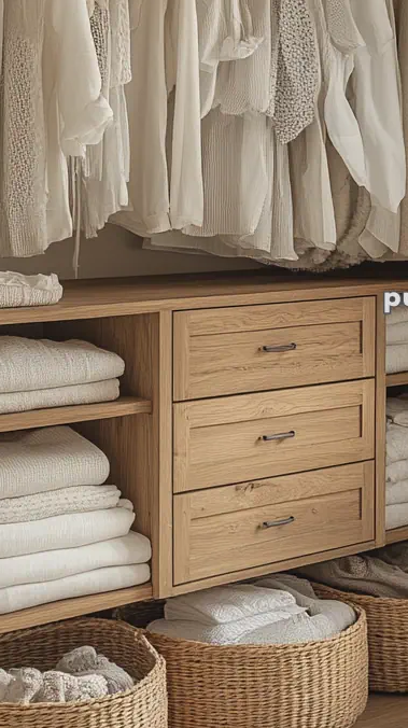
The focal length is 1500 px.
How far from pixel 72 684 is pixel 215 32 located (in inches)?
58.0

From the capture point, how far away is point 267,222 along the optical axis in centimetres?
363

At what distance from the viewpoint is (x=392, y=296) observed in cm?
393

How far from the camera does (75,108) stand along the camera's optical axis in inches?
125

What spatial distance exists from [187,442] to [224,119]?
78 centimetres

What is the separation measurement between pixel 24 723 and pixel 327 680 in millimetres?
773

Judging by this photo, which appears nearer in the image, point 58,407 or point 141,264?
point 58,407

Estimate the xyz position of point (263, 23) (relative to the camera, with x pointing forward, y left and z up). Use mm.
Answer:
(3497, -139, 802)

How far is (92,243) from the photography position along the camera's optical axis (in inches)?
153

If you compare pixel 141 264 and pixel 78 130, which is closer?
pixel 78 130

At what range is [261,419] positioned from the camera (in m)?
3.59

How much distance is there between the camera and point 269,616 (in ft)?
11.9

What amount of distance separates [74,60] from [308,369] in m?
0.99

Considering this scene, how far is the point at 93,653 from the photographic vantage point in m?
3.44

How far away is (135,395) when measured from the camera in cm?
347

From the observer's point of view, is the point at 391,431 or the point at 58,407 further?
the point at 391,431

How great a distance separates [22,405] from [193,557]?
1.89 ft

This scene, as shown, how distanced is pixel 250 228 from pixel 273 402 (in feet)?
1.38

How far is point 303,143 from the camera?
3.71 meters

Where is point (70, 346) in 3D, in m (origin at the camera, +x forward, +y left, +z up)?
(3.37, 0.30, 0.04)

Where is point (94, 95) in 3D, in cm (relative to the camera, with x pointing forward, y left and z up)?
(315, 23, 57)
